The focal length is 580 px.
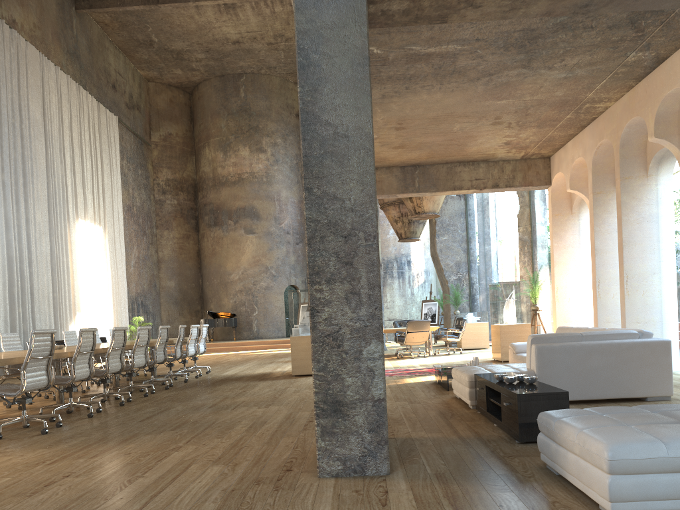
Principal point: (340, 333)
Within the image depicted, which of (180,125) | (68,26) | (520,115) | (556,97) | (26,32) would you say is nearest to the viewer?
(556,97)

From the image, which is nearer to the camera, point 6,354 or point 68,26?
point 6,354

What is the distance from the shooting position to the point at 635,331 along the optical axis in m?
5.96

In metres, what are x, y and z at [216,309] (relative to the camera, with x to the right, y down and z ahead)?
(-5.39, -1.05, 25.38)

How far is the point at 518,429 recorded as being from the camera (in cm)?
422

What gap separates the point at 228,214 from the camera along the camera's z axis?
81.4 ft

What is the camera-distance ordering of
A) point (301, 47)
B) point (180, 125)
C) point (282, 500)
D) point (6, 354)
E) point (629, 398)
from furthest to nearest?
point (180, 125) → point (6, 354) → point (629, 398) → point (301, 47) → point (282, 500)

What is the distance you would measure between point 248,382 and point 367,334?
6.46 meters

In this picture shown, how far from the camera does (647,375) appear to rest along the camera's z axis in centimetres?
582

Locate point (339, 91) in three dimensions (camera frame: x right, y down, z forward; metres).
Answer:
(0.00, -1.47, 3.54)

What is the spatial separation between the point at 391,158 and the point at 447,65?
151 inches

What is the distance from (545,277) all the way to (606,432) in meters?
23.6

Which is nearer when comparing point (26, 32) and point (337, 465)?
point (337, 465)

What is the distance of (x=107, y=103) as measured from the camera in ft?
67.5

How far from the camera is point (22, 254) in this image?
14.5m

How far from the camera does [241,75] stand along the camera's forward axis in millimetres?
24566

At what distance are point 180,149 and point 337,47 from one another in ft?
79.3

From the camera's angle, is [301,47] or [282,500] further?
[301,47]

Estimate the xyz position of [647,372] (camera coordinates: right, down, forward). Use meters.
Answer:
(3.07, 0.39, 5.82)

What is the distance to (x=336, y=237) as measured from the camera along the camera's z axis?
356cm

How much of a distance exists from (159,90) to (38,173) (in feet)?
37.9

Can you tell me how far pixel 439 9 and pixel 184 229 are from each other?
22.9 metres

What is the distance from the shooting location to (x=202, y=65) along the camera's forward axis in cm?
2364
